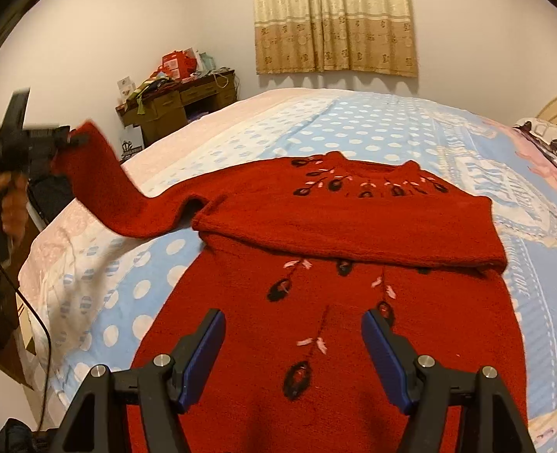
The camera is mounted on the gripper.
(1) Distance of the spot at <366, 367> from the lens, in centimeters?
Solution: About 14.5 cm
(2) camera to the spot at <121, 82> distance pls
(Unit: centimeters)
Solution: About 147.3 cm
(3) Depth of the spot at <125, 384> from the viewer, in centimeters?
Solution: About 5.8 cm
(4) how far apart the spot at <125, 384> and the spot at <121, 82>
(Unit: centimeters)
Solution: About 237.8 cm
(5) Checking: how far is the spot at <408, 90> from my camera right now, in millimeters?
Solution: About 1637 mm
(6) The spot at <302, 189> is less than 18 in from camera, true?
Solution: Yes
